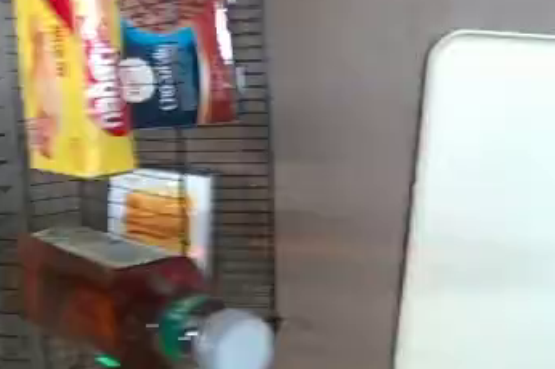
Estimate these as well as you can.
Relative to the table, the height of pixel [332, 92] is 0 millimeters.
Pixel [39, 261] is 226 millimeters above the table.
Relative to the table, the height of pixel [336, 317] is 0 millimeters.
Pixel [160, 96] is 62 millimeters above the table.
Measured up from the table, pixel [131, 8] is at 67 millimeters.
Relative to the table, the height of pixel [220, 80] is 60 millimeters.
